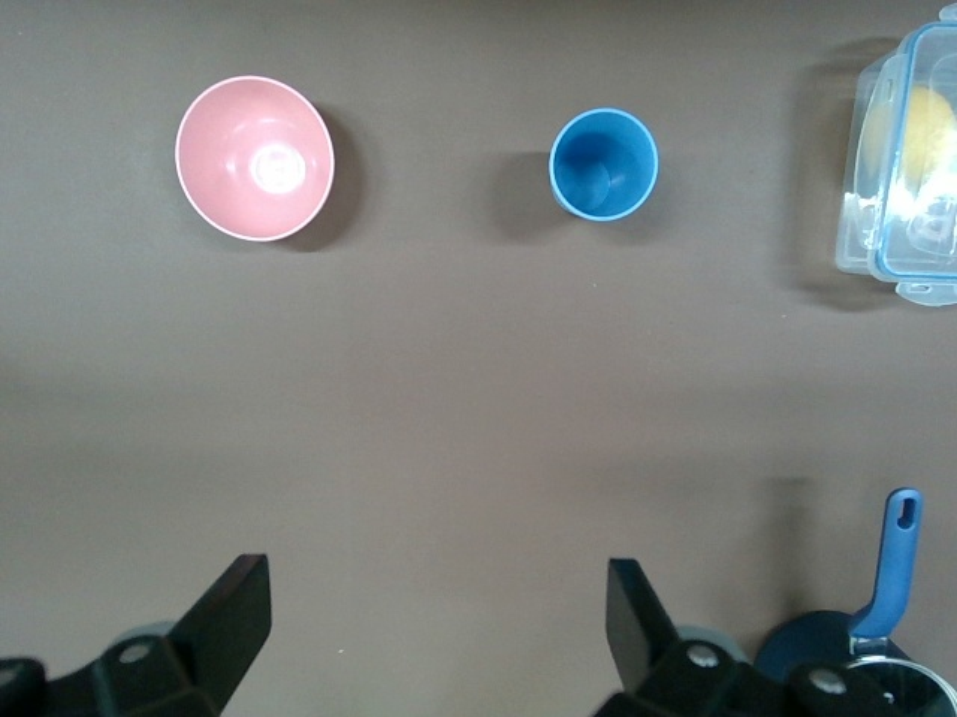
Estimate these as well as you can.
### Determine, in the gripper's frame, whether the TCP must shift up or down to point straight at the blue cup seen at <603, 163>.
up

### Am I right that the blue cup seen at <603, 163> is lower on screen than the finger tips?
no

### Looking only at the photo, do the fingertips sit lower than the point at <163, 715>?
no

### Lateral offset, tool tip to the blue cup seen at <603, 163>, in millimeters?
right: 124

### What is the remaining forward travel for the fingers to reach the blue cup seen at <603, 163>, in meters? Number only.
0.382

